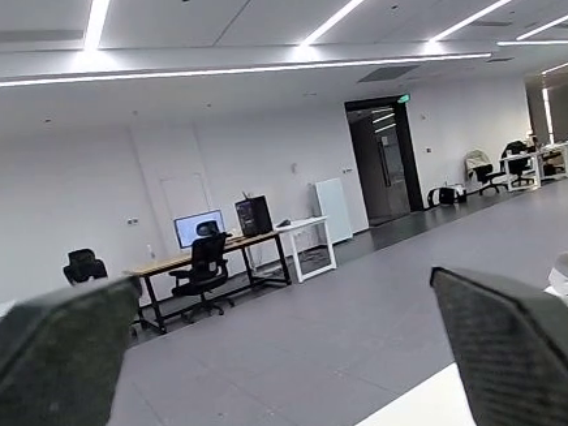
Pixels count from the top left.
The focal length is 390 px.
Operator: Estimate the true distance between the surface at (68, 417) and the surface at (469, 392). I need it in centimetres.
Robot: 7.9 cm
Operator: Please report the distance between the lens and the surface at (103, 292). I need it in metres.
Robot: 0.076 m
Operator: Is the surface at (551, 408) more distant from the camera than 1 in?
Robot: yes
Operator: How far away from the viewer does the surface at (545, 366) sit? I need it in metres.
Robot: 0.060 m
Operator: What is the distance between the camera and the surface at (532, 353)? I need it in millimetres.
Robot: 63 mm
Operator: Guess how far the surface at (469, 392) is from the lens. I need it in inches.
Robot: 3.2 in
